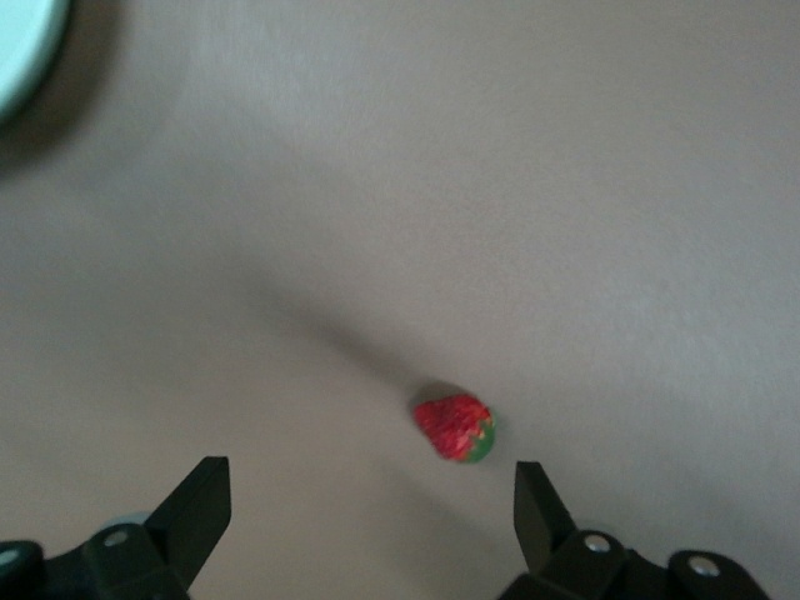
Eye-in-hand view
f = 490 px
Operator: relative to the pale mint plate at (31,24), is the red strawberry at (456,424) down or up in the photo
Robot: down
Operator: With respect to the pale mint plate at (31,24), is the red strawberry at (456,424) on the right or the left as seen in the photo?
Robot: right
